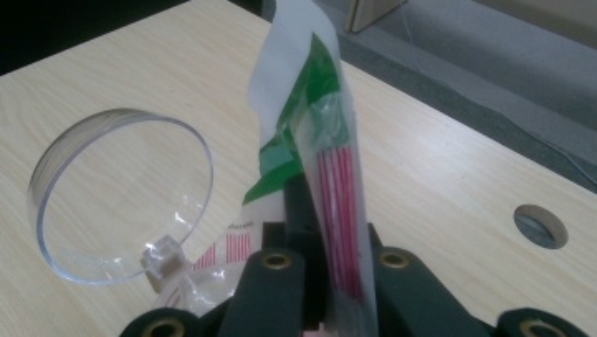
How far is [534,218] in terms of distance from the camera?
0.361m

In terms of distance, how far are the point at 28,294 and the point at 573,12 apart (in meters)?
1.653

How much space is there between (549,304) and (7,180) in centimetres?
47.8

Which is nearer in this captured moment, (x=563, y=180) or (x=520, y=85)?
(x=563, y=180)

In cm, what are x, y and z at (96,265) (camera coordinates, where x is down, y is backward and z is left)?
(4.2, -15.1, 8.8)

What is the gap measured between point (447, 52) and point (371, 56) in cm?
39.3

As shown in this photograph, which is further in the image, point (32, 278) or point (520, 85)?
point (520, 85)

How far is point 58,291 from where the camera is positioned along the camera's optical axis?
0.254 metres

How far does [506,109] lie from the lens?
1.525 m

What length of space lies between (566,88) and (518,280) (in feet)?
5.785

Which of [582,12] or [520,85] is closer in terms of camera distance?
[582,12]

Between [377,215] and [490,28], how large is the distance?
2.020 meters

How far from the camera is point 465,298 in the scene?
295 mm

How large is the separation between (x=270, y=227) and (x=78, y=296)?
0.791 ft

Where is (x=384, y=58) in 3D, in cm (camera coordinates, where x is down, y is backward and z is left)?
(-49.8, -166.1, -38.7)

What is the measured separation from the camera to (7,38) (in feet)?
1.889

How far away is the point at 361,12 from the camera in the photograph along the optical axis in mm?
1705

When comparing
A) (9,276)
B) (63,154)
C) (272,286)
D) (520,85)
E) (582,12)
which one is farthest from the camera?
(520,85)

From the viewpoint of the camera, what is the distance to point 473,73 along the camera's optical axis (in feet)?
5.470

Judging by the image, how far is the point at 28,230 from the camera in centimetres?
28.1

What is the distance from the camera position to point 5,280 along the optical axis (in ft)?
0.835

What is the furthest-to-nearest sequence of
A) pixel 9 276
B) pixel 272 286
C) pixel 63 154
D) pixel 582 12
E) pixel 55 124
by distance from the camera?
pixel 582 12
pixel 55 124
pixel 9 276
pixel 63 154
pixel 272 286

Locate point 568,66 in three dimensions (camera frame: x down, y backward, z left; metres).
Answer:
(-0.490, -1.810, -1.297)
